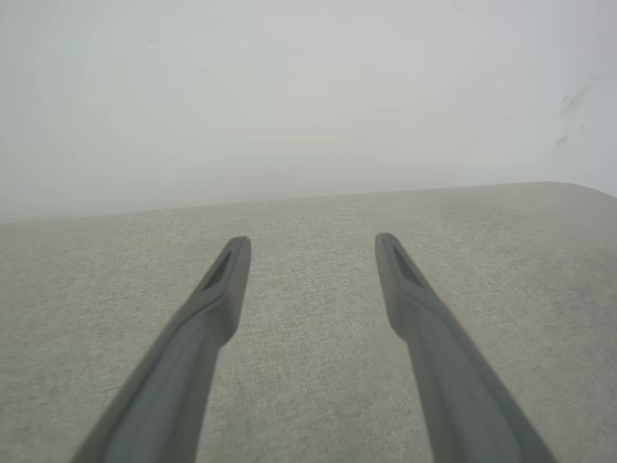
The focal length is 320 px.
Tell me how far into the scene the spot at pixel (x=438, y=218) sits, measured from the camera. approx. 368 mm
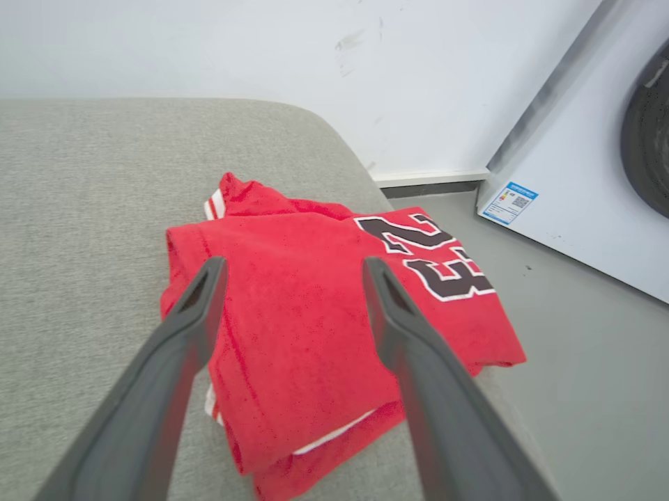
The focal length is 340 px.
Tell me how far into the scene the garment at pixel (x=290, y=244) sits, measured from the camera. approx. 217 mm
